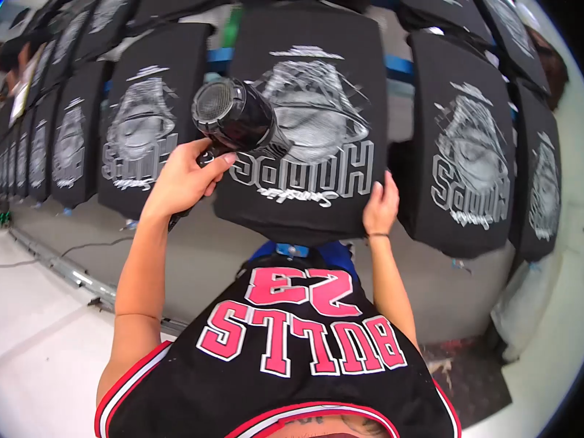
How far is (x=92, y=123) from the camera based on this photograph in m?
0.539

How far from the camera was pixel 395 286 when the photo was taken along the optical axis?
0.409 meters

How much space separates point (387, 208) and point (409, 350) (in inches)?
12.02

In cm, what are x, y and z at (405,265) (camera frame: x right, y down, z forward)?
(75.0, 30.0, 131.6)

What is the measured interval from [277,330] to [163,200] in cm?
20.9

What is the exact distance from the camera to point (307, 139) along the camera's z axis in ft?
1.637

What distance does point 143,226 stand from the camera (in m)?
0.250

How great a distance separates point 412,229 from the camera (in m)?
0.514

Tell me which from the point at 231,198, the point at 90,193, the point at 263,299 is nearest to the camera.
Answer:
the point at 263,299

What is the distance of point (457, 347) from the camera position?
135.8 cm

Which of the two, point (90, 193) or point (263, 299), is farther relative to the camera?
point (90, 193)

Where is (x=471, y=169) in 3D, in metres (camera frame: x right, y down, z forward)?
(0.504, -0.135, 0.465)

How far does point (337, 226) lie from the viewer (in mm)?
536

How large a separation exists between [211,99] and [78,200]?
0.905 meters

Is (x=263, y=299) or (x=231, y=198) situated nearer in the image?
(x=263, y=299)

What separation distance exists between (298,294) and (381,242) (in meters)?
0.235

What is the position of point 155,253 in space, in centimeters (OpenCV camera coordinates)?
(-19.3, 5.0, 27.4)

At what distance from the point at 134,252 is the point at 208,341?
16.6 cm

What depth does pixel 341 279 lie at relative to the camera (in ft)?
1.360

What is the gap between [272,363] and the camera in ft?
0.612

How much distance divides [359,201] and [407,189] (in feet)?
0.518

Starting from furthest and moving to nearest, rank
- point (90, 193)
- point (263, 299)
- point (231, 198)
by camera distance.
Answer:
point (90, 193) > point (231, 198) > point (263, 299)
